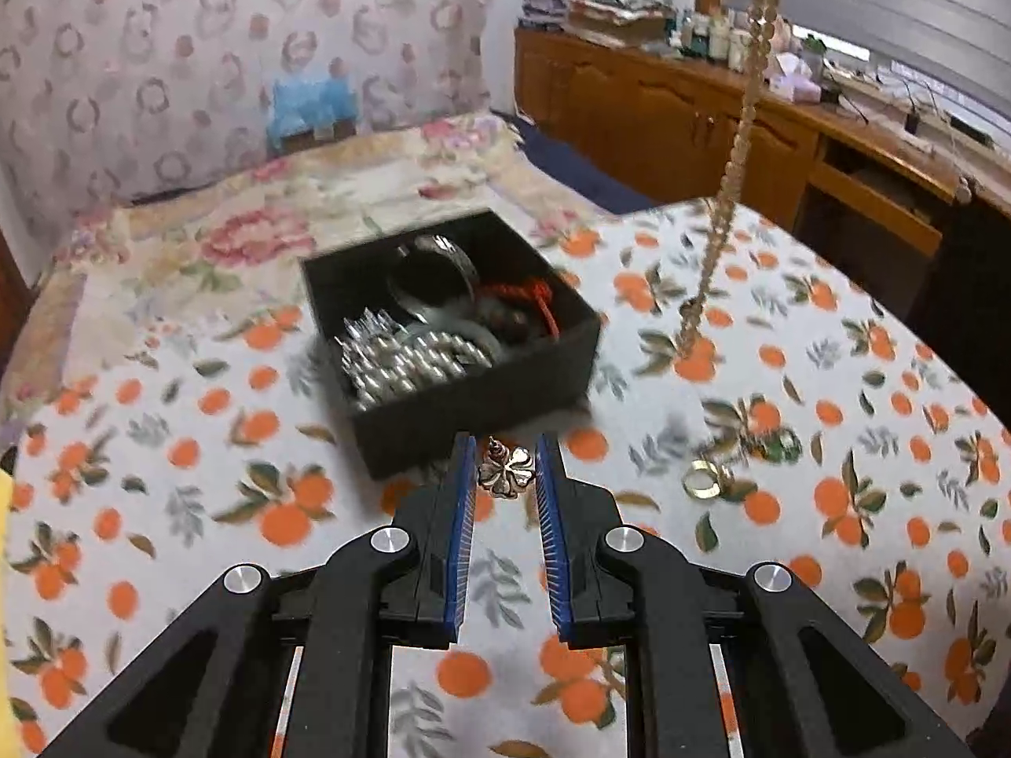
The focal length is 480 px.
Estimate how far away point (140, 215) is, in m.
1.00
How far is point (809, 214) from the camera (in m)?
1.19
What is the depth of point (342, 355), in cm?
26.5
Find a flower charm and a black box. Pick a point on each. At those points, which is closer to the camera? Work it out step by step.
Flower charm: pixel (505, 468), depth ≈ 12.5 cm
Black box: pixel (456, 335), depth ≈ 27.7 cm
Comparison: 12.5 < 27.7
Closer to the camera: flower charm
